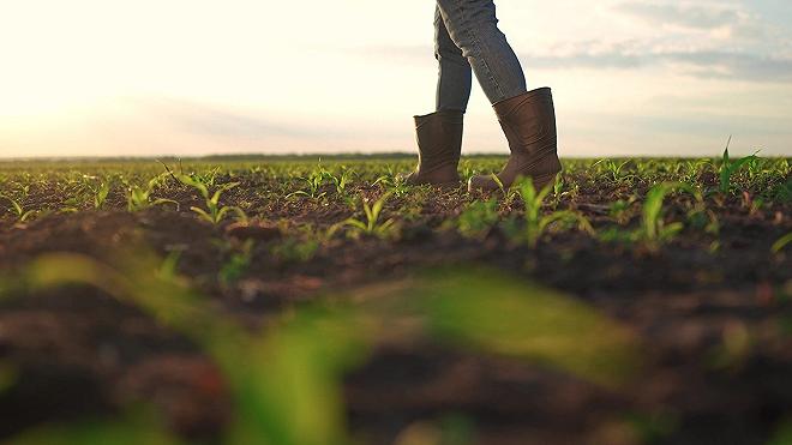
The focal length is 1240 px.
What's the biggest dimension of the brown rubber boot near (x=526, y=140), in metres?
It's about 0.32 metres long.
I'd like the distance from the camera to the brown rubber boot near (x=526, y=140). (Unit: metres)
Maybe 3.73 metres.
